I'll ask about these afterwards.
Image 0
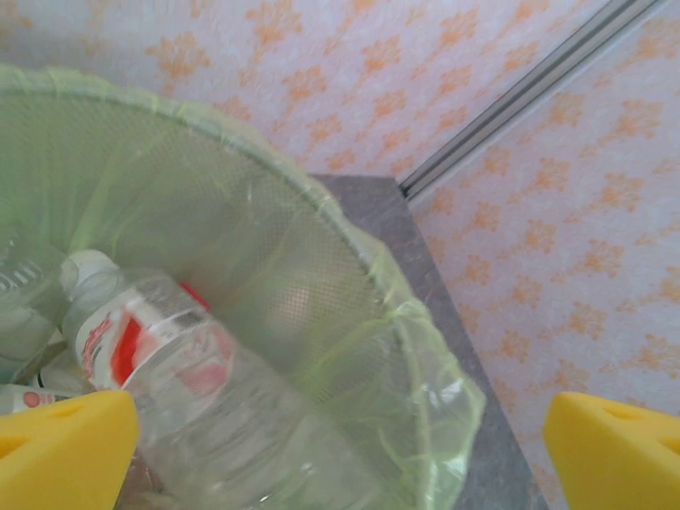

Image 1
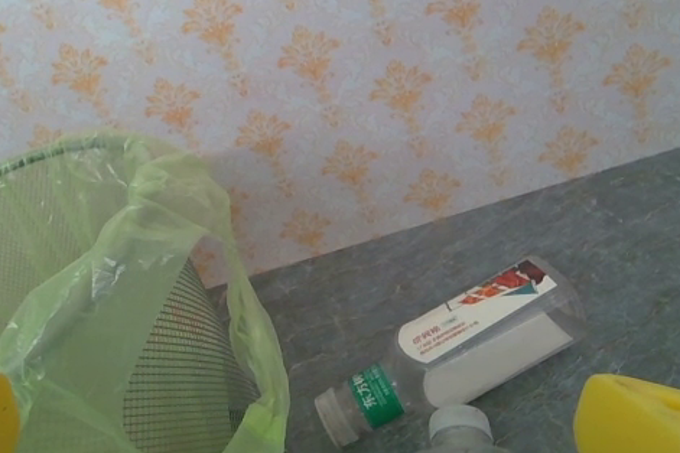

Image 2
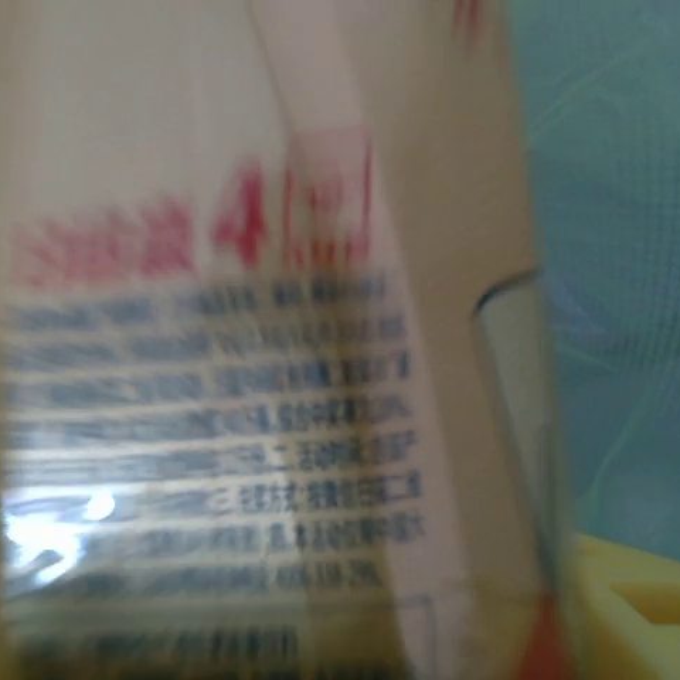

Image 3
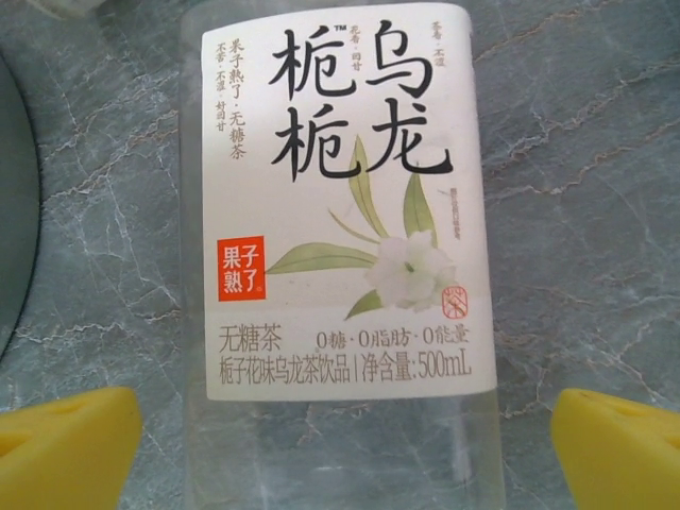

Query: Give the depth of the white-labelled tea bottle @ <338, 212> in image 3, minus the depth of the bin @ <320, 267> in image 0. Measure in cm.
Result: -15.3
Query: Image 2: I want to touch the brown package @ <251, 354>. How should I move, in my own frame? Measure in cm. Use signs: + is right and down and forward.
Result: [-0.5, -4.8, -2.2]
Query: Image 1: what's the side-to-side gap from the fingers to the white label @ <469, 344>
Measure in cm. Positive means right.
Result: 12.3
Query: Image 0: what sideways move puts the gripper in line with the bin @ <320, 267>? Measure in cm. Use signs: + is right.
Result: -1.1
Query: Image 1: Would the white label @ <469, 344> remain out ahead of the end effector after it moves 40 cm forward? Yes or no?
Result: No
